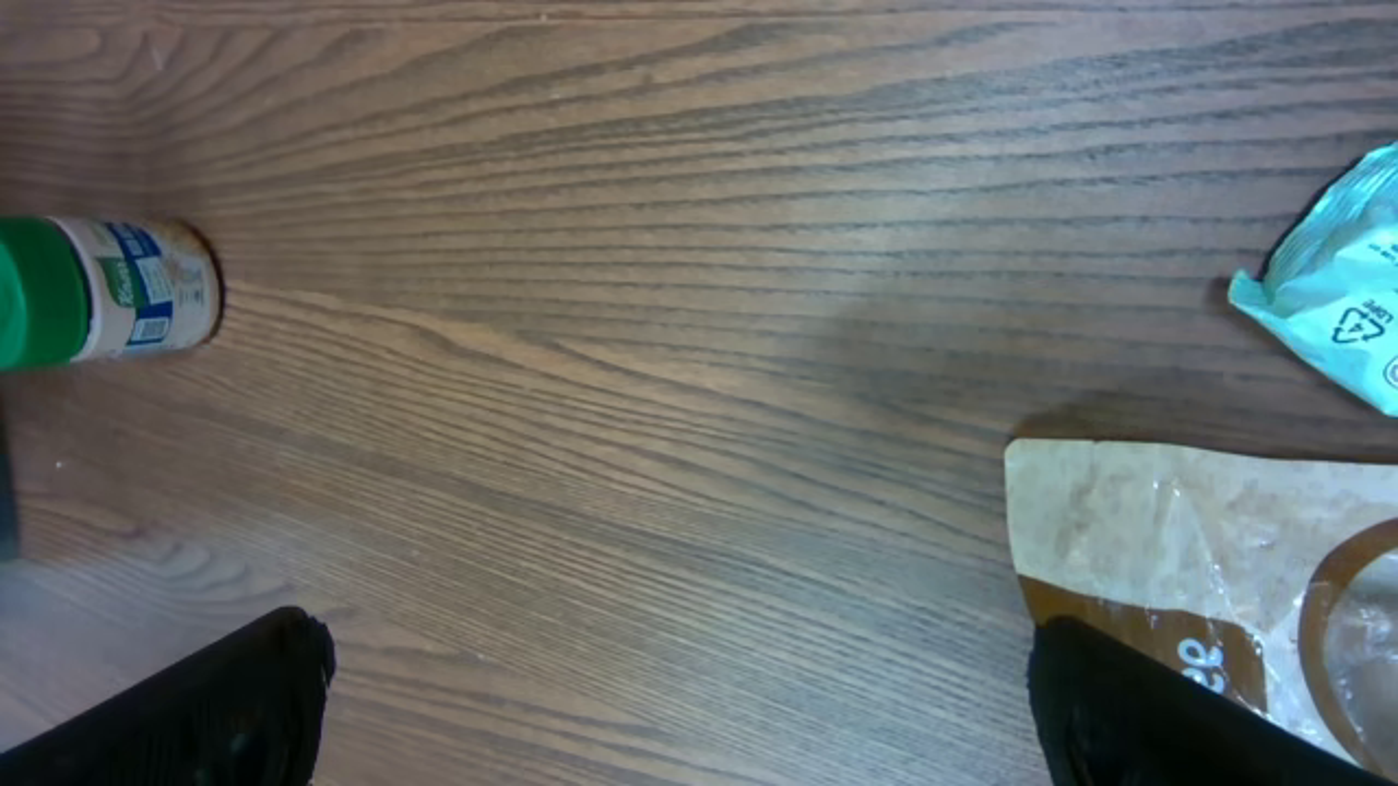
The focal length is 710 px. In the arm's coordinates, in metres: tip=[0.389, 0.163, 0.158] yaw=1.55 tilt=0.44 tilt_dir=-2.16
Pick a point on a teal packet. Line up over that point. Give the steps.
Teal packet: at (1337, 271)
Where the gripper would land: (871, 405)
Error right in the picture ≈ 0.114 m
Error up in the picture ≈ 0.048 m
Picture right, in the arm's axes = (cos(yaw), sin(yaw)) = (cos(1.55), sin(1.55)) = (0.021, 1.000)
Picture up, in the arm's axes = (-sin(yaw), cos(yaw)) = (-1.000, 0.021)
Move = error right × picture right + error up × picture up = 0.114 × (0.021, 1.000) + 0.048 × (-1.000, 0.021) = (-0.046, 0.115) m
Goal = tip + move = (0.389, 0.163) + (-0.046, 0.115) = (0.343, 0.278) m
Distance to move = √((-0.046)² + 0.115²) = 0.124 m
Lined up before moving (within 0.02 m)? 0.124 ≥ 0.02, so no
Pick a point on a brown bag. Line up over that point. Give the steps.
Brown bag: at (1224, 568)
Where the gripper would land: (871, 405)
Error right in the picture ≈ 0.098 m
Error up in the picture ≈ -0.029 m
Picture right, in the arm's axes = (cos(yaw), sin(yaw)) = (cos(1.55), sin(1.55)) = (0.021, 1.000)
Picture up, in the arm's axes = (-sin(yaw), cos(yaw)) = (-1.000, 0.021)
Move = error right × picture right + error up × picture up = 0.098 × (0.021, 1.000) + (-0.029) × (-1.000, 0.021) = (0.031, 0.097) m
Goal = tip + move = (0.389, 0.163) + (0.031, 0.097) = (0.420, 0.260) m
Distance to move = √(0.031² + 0.097²) = 0.102 m
Lined up before moving (within 0.02 m)? 0.102 ≥ 0.02, so no
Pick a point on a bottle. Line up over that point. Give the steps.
Bottle: at (110, 291)
Where the gripper would land: (871, 405)
Error right in the picture ≈ -0.329 m
Error up in the picture ≈ 0.032 m
Picture right, in the arm's axes = (cos(yaw), sin(yaw)) = (cos(1.55), sin(1.55)) = (0.021, 1.000)
Picture up, in the arm's axes = (-sin(yaw), cos(yaw)) = (-1.000, 0.021)
Move = error right × picture right + error up × picture up = -0.329 × (0.021, 1.000) + 0.032 × (-1.000, 0.021) = (-0.039, -0.328) m
Goal = tip + move = (0.389, 0.163) + (-0.039, -0.328) = (0.350, -0.165) m
Distance to move = √((-0.039)² + (-0.328)²) = 0.330 m
Lined up before moving (within 0.02 m)? 0.330 ≥ 0.02, so no
